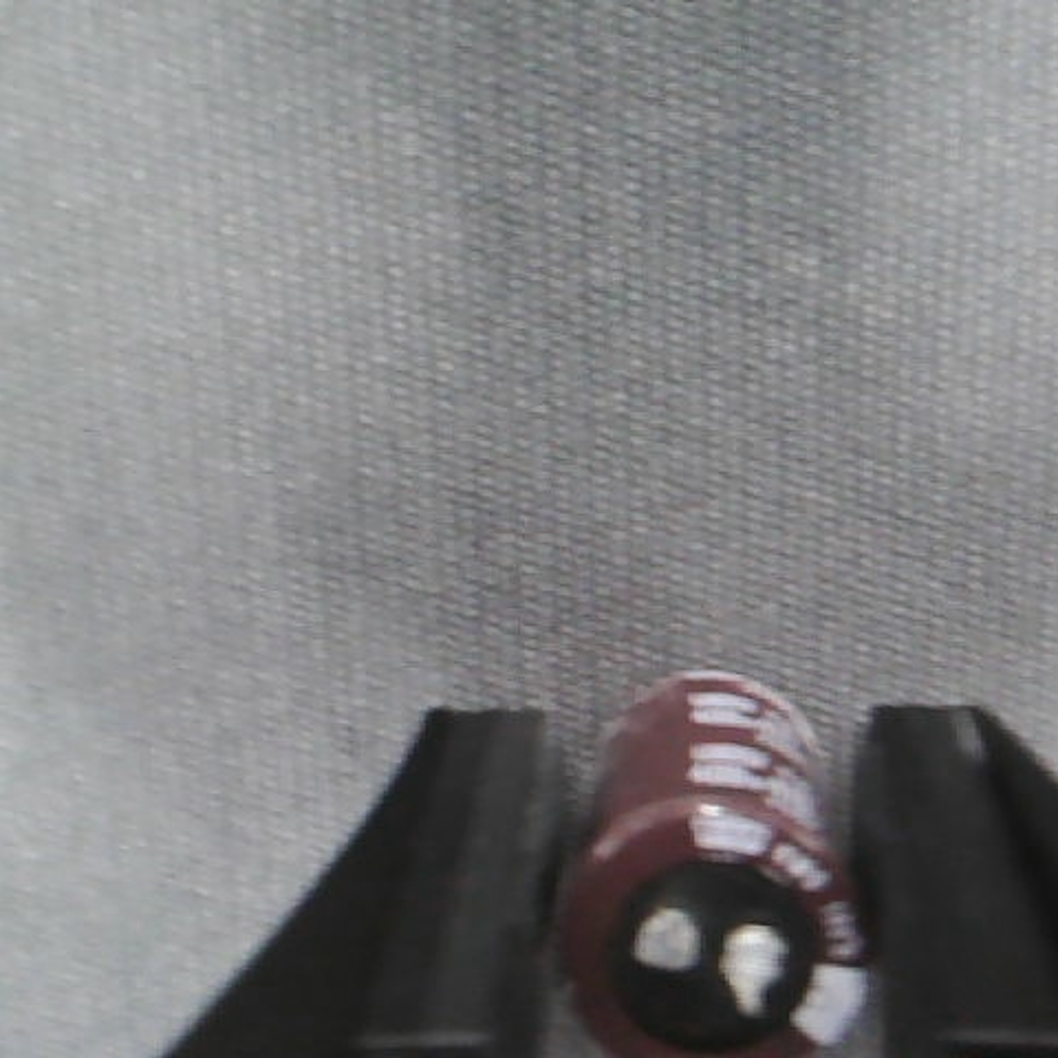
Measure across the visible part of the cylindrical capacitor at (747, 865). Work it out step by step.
Actual size ≈ 2.2 cm
Opposite edges: (578, 865), (840, 865)
Size in pixels = 840 − 578 = 262 px
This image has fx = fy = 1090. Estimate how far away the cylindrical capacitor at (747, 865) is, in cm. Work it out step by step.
Depth = focal length × actual size / size in pixels = 1090 × 2.2 / 262 = 9.2 cm
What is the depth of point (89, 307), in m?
0.123
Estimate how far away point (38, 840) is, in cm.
13.3
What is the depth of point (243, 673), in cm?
13.0
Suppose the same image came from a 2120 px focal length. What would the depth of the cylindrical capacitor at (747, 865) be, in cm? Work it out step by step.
Depth = focal length × actual size / size in pixels = 2120 × 2.2 / 262 = 17.8 cm
